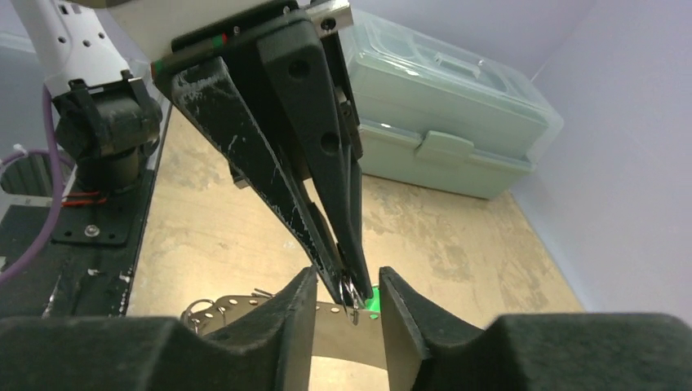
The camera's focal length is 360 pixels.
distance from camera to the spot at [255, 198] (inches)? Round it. Maybe 21 inches.
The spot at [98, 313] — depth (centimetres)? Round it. Close to 35 centimetres.
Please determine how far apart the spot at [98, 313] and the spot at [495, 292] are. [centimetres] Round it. That's roughly 54 centimetres.
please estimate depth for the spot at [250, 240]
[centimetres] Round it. Somewhere near 48 centimetres.
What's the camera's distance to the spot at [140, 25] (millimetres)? Close to 123 millimetres.
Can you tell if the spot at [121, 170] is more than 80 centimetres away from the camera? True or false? false
